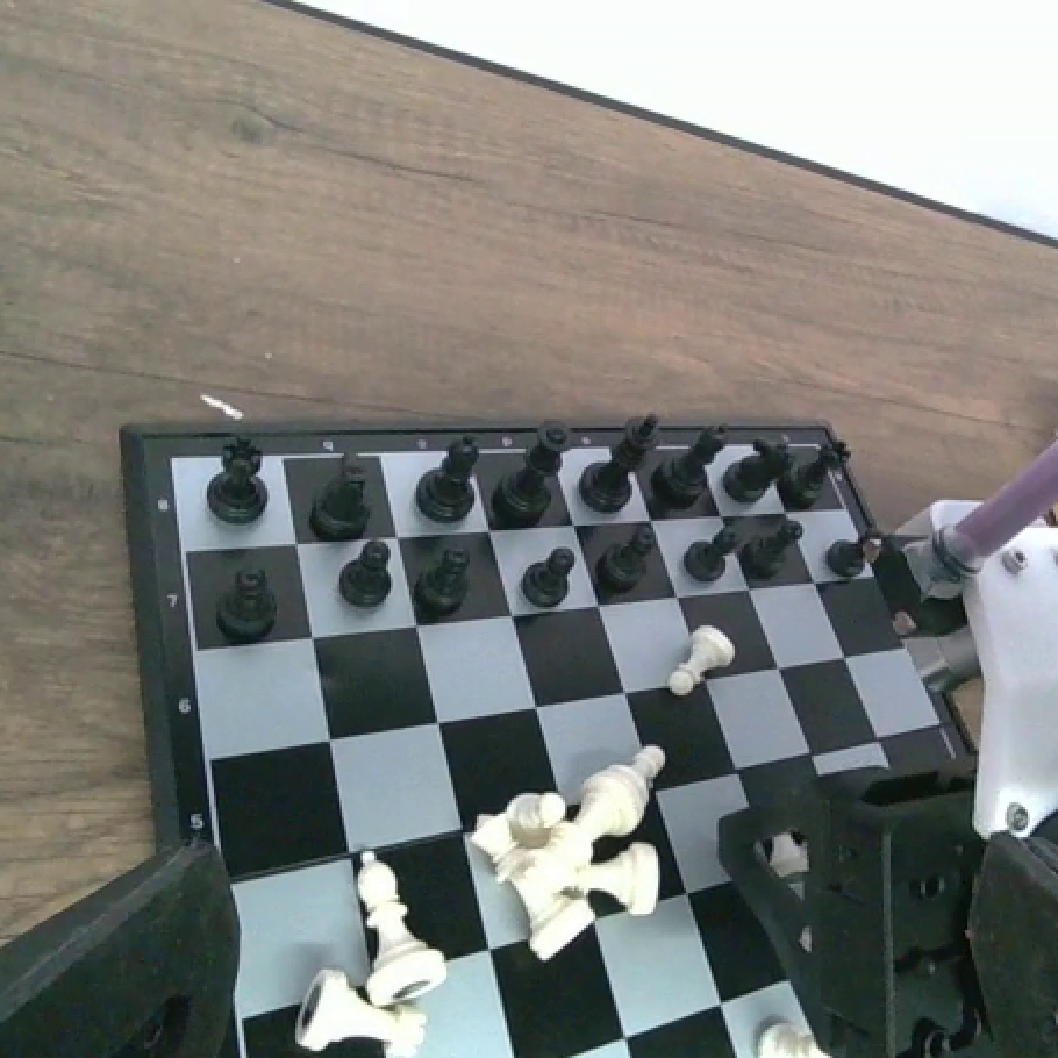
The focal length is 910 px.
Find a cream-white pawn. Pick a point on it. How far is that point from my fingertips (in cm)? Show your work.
Where the fingertips would meet: at (605, 897), depth ≈ 9.5 cm
Cream-white pawn: at (336, 1012), depth ≈ 21.2 cm
Ahead = object depth − fingertip depth = 21.2 − 9.5 = 11.7 cm
Right of the fingertips ≈ -6.3 cm
Down from the fingertips ≈ 7.0 cm
Total distance = √(ahead² + right² + down²) = √(11.7² + (-6.3)² + 7.0²) = 15.0 cm
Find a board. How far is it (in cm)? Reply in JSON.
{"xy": [336, 738], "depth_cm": 25.7}
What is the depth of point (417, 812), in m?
0.26
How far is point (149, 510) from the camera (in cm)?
26.9
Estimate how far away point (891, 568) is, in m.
0.21
